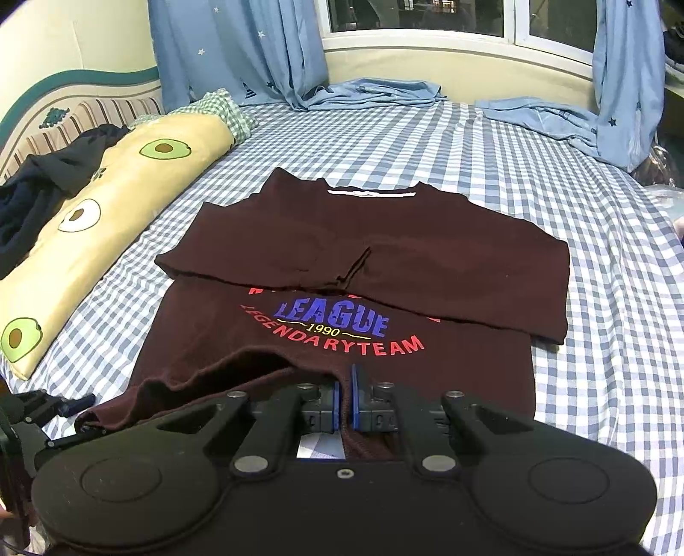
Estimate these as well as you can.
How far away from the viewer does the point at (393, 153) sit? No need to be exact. It's roughly 75 centimetres from the lens.
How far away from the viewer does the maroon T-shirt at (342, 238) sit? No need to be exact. It's roughly 51 centimetres from the lens.
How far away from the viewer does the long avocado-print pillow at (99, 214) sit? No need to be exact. It's roughly 54 centimetres from the lens.
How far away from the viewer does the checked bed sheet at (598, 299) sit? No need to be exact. It's roughly 38 centimetres from the lens.
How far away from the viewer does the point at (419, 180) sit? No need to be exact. It's roughly 64 centimetres from the lens.
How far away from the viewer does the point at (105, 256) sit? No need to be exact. It's roughly 55 centimetres from the lens.
